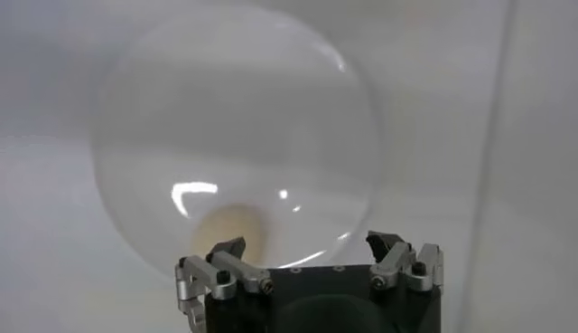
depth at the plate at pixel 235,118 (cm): 34.7
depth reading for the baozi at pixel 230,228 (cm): 35.9
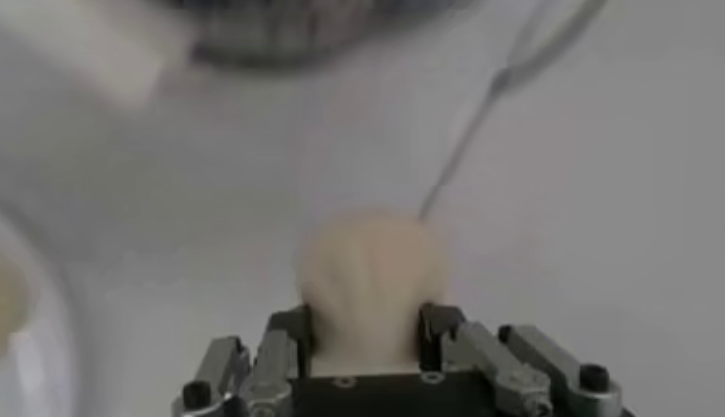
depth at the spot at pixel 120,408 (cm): 46.6
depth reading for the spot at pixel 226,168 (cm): 48.8
